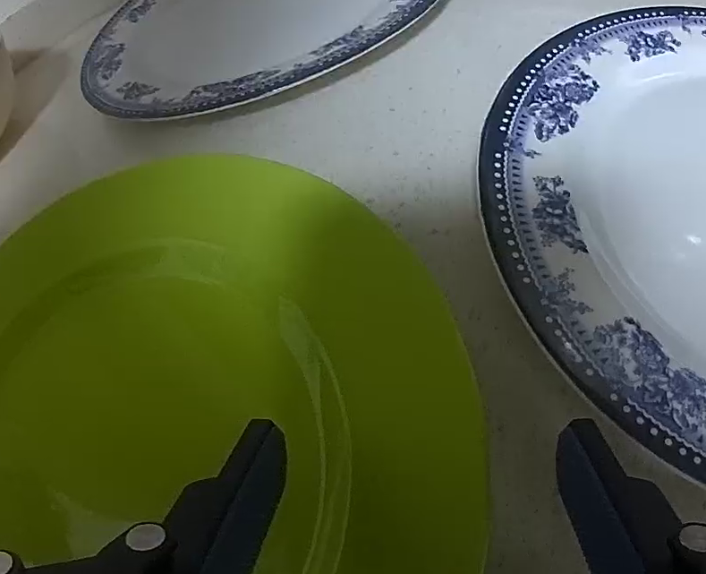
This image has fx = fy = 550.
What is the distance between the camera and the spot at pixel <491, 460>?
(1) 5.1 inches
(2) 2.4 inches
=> 1
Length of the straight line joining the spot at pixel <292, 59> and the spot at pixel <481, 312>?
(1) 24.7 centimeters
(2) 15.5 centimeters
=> 2
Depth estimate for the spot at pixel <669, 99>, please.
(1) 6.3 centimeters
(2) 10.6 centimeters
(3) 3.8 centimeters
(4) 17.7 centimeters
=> 4
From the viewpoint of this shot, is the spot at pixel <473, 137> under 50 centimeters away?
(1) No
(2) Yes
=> 2
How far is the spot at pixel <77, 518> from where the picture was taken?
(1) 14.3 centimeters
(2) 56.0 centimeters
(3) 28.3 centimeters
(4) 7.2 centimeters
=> 1
